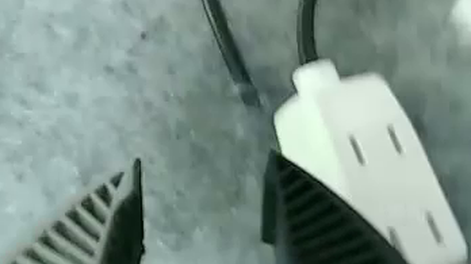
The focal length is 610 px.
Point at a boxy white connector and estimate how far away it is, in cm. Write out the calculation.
Pixel: (348, 132)
Endpoints: (295, 84), (460, 227)
Size in the image = √((460 - 295)² + (227 - 84)²) = 218 px
Actual size ≈ 5.0 cm
Distance from the camera = focal length · actual size / size in the image = 610 · 5.0 / 218 = 14.0 cm
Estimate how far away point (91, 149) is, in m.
0.173
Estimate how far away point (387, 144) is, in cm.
14.5
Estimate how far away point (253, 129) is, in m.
0.169
